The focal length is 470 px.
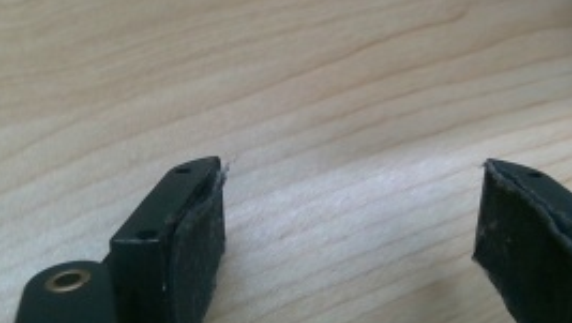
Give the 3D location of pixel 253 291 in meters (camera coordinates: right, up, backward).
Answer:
(-0.007, -0.030, -0.107)

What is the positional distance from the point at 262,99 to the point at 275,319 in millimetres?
63

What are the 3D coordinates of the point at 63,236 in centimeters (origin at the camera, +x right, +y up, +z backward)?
(-5.2, -1.8, -11.1)

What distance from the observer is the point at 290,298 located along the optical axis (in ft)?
0.351

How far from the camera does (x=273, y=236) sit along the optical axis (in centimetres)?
11.5

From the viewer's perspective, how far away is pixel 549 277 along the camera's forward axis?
7.0cm

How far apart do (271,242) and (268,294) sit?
0.041ft

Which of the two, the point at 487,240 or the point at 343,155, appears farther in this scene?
the point at 343,155

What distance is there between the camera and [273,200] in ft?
0.393

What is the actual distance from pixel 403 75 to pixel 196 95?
0.064 metres

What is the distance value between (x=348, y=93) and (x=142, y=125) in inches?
2.36

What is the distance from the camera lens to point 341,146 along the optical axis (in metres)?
0.130

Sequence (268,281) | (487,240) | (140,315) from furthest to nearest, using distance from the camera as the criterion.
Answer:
(268,281) → (487,240) → (140,315)

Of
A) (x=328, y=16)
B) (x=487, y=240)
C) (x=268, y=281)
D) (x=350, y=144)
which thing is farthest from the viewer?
(x=328, y=16)

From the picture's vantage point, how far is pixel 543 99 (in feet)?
0.475

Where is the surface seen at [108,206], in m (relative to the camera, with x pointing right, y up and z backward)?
(-0.043, -0.011, -0.116)

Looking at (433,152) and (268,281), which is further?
(433,152)

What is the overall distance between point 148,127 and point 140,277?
6.9 centimetres

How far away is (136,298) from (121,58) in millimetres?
93

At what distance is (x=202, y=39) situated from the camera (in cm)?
14.7

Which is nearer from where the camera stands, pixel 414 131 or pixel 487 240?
pixel 487 240

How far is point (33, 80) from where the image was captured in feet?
0.439

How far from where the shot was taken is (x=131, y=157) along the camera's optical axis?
0.123 m
